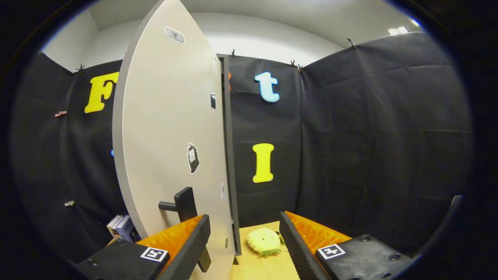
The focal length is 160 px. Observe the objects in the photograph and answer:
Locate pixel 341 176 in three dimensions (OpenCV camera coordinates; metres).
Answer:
(0.632, 0.270, 0.931)

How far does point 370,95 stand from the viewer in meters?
0.716

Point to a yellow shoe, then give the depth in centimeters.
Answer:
(264, 241), 67.3 centimeters

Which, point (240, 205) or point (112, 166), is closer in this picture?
point (112, 166)

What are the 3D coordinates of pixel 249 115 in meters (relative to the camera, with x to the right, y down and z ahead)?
(0.001, -0.190, 1.093)

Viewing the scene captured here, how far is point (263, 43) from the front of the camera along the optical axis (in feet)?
3.832

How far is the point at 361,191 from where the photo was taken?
2.564 ft

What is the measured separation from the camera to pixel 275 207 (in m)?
1.149

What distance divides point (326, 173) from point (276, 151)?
0.421 meters

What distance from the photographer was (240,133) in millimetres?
1071

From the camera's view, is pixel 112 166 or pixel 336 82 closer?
pixel 112 166

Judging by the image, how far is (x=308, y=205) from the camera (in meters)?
1.133

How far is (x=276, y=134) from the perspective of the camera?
3.791 ft

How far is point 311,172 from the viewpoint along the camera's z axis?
3.810 ft

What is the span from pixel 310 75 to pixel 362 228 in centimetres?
136.7

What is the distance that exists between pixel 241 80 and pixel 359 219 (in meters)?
1.386

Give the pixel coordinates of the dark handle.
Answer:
(185, 205)

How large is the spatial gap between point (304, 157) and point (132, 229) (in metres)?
1.261

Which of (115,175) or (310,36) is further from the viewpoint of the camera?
(310,36)
